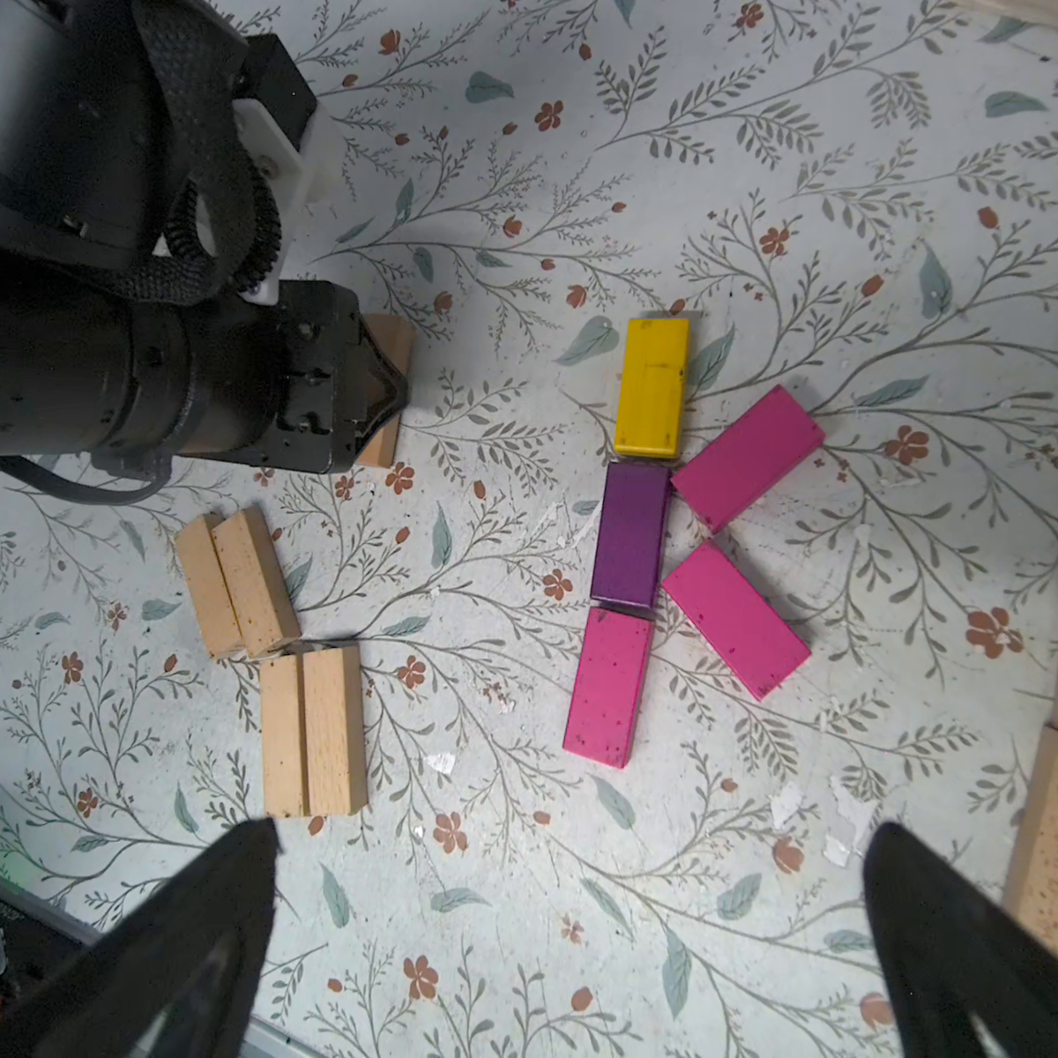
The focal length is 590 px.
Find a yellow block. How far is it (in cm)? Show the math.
Location: (651, 385)
Edges: (644, 458), (660, 318)
Size in pixels = sqrt((660 - 644)^2 + (458 - 318)^2) = 141 px
Real size: about 6.2 cm
Distance = focal length * real size / size in pixels = 590 * 6.2 / 141 = 25.9 cm
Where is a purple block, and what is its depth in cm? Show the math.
Location: (629, 536)
Edges: (598, 532), (663, 542)
Size in pixels = sqrt((663 - 598)^2 + (542 - 532)^2) = 66 px
Real size: about 3.0 cm
Distance = focal length * real size / size in pixels = 590 * 3.0 / 66 = 26.8 cm
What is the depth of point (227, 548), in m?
0.336
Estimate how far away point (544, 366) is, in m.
0.308
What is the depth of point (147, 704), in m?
0.358
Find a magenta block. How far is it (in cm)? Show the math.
Location: (607, 688)
Edges: (575, 681), (640, 695)
Size in pixels = sqrt((640 - 575)^2 + (695 - 681)^2) = 66 px
Real size: about 2.9 cm
Distance = focal length * real size / size in pixels = 590 * 2.9 / 66 = 25.9 cm
